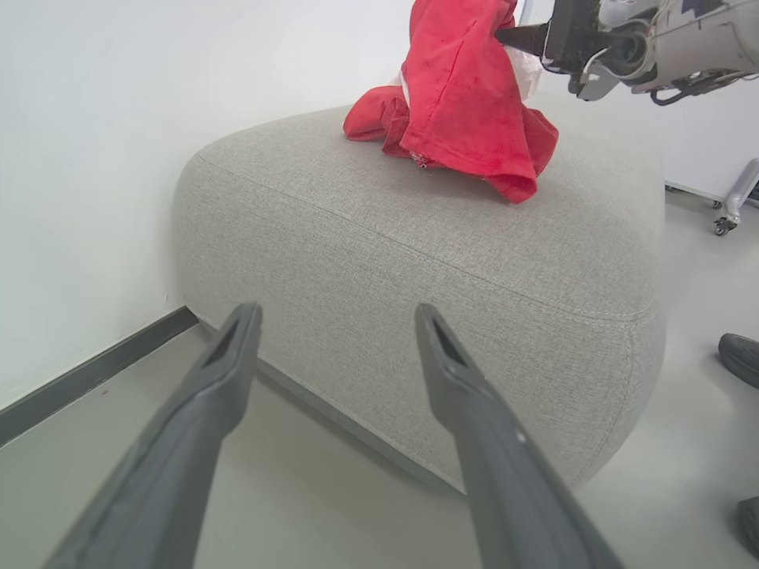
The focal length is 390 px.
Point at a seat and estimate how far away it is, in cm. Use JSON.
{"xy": [459, 261], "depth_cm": 33.1}
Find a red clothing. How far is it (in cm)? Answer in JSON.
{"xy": [467, 103], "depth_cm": 32.6}
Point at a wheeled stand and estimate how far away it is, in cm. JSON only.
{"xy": [736, 198], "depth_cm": 124.9}
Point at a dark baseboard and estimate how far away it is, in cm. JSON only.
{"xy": [25, 420], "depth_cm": 51.1}
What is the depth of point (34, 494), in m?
0.454
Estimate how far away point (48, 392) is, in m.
0.528
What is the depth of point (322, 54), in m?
0.660
